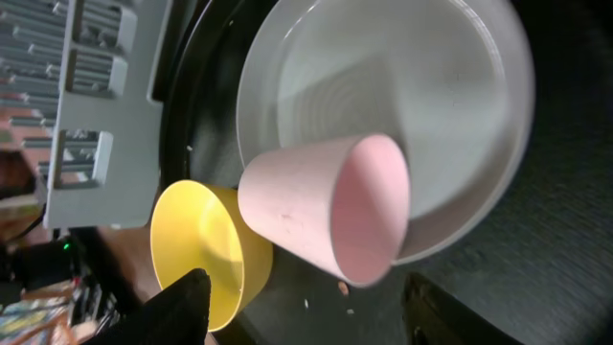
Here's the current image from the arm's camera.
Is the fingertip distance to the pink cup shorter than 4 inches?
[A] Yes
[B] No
A
